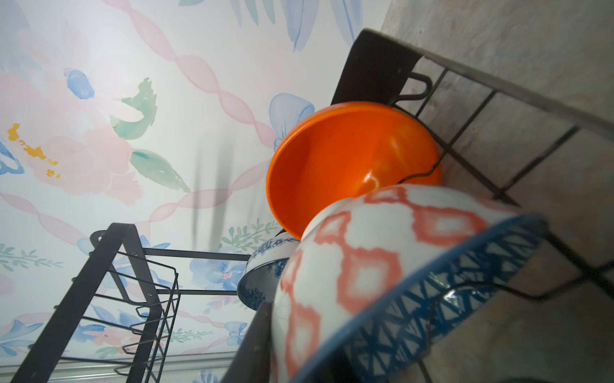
Which side of the blue-and-white bowl seen at 256,288 is the plain orange bowl seen at 359,145 on in the image, left or right?
Answer:
Right
The dish rack seen at 382,60 is the destination. Which way should the blue-and-white bowl seen at 256,288 be pushed: left or right?
Answer:
Right
So the gripper's too close to the plain orange bowl seen at 359,145 — which way should it move in the image, up or down?
Answer:
Down
